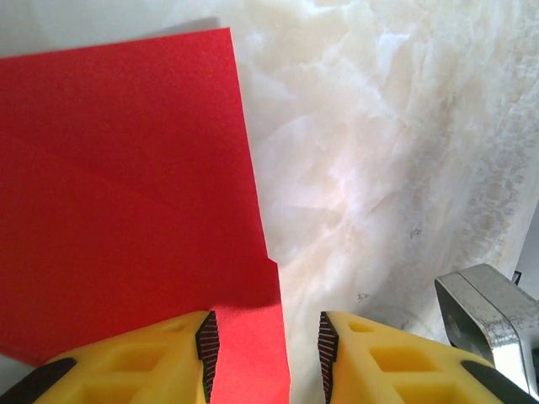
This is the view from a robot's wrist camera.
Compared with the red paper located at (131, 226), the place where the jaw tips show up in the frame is lower.
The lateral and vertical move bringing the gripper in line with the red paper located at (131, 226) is 0.029 meters to the left and 0.037 meters up.
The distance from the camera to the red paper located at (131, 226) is 0.071 meters.
